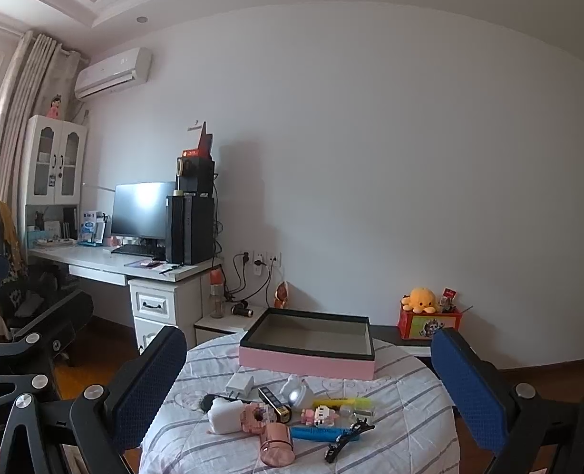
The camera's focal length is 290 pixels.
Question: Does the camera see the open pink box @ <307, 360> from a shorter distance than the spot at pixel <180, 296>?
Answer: Yes

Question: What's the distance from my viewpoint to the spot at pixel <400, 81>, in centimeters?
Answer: About 153.8 centimeters

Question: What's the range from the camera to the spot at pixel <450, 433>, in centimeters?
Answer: About 34.1 centimeters

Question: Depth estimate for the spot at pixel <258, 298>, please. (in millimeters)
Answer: About 1752 millimeters

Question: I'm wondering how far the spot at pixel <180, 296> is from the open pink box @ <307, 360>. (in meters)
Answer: About 0.951 meters

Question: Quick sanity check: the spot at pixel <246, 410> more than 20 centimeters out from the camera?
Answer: Yes

